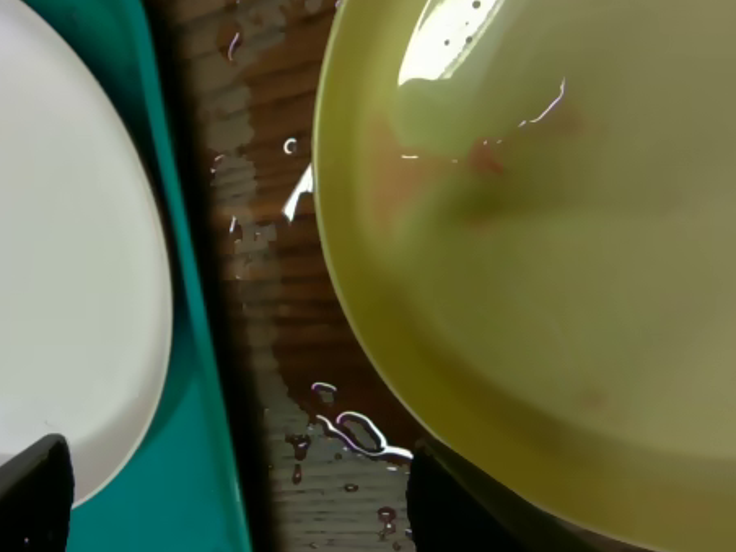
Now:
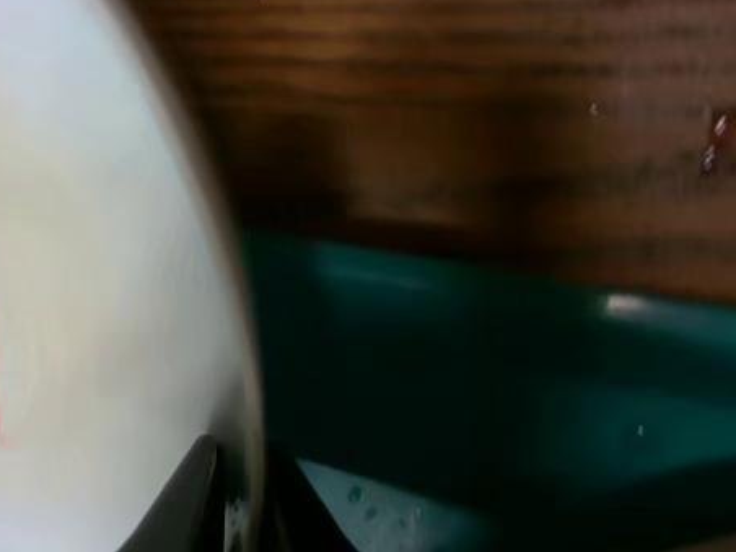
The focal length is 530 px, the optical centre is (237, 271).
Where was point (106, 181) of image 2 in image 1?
out of view
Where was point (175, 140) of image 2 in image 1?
out of view
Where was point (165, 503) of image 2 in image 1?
on the gripper
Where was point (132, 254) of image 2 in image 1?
out of view
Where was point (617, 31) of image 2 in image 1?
out of view
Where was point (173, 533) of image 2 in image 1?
on the gripper
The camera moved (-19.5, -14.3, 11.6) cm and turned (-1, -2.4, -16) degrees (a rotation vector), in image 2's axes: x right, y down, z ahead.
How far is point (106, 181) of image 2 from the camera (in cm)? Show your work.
In image 1: out of view, so can't triangulate
Depth ≈ 9.9 cm
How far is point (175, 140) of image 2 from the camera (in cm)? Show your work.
In image 1: out of view, so can't triangulate
Depth ≈ 9.8 cm
